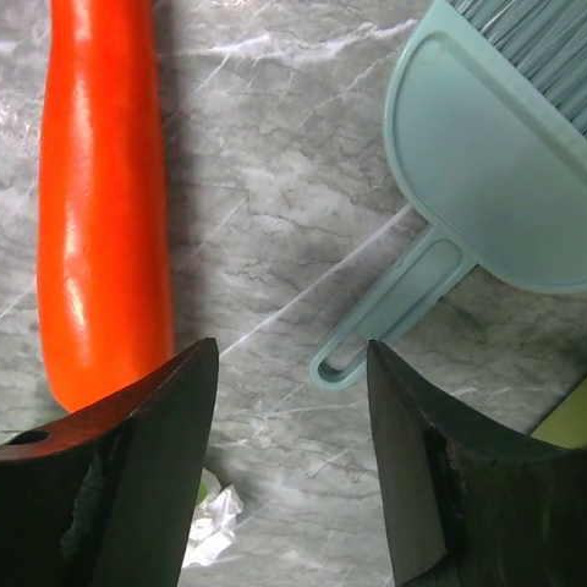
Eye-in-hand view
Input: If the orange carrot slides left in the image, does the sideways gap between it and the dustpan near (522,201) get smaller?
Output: No
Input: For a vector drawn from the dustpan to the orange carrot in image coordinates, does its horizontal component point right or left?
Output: Left
